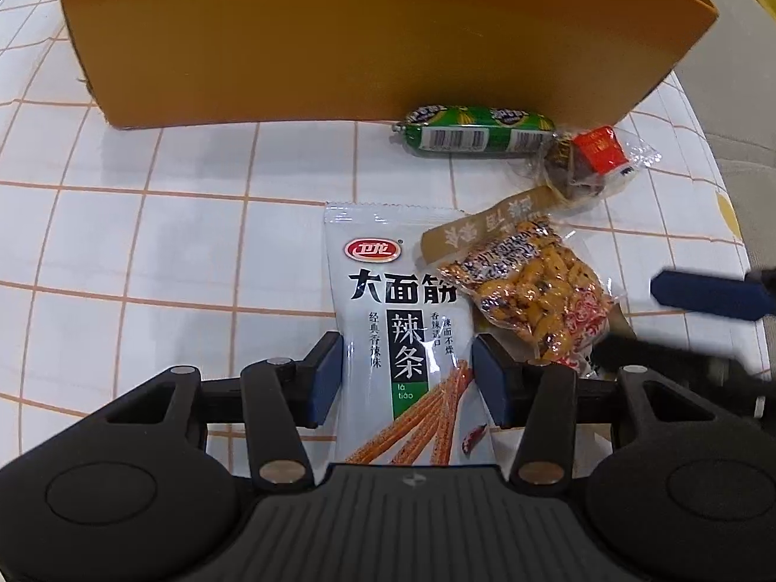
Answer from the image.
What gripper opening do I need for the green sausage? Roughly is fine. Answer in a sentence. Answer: A gripper closing on the green sausage needs an opening of about 0.02 m.
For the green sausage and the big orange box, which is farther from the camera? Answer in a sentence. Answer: Measured from the camera, the farther of the green sausage and the big orange box is the green sausage.
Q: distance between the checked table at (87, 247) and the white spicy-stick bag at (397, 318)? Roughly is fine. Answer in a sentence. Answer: distance from the checked table to the white spicy-stick bag is roughly 0.14 m
